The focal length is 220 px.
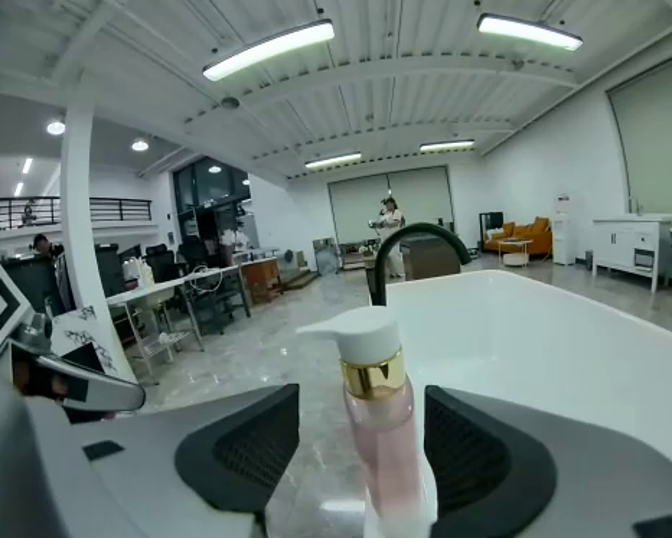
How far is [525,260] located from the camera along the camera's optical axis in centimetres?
291.6

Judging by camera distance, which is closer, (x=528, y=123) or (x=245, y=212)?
(x=528, y=123)

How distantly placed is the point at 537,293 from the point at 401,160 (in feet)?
17.625

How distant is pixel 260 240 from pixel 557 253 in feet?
22.315

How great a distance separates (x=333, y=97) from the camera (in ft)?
8.747

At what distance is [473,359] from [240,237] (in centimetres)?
587.6

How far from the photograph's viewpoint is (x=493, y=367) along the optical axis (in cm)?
83.7

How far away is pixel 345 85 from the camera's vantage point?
2430 mm

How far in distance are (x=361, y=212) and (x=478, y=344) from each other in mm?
4889

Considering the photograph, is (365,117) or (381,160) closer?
(365,117)

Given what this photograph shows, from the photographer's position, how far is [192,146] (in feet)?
8.971

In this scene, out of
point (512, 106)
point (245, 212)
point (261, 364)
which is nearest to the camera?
point (261, 364)

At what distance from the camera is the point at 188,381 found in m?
1.489

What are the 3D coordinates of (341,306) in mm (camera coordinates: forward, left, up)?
(2861, -63, -498)

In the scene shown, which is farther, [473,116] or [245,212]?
[245,212]

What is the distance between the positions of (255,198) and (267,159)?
1.803m

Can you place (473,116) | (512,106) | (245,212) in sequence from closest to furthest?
1. (512,106)
2. (473,116)
3. (245,212)

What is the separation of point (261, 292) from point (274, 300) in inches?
11.00

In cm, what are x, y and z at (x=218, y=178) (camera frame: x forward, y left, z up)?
(613.6, 362.0, 279.3)

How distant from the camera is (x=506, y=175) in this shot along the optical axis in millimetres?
4032

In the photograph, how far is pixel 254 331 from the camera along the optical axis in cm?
247.9

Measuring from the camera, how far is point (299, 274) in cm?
548.3

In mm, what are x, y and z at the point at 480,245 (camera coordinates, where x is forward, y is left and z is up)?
(4836, -3667, 637)
